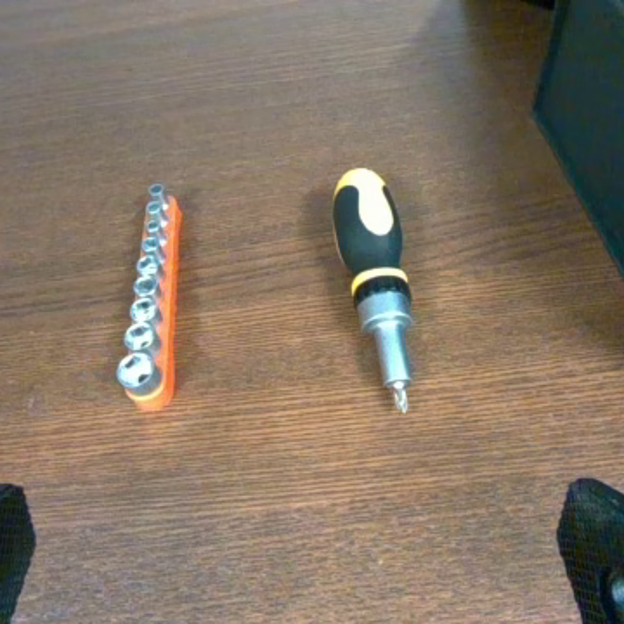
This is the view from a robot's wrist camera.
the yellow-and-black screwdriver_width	2 cm
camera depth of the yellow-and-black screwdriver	25 cm
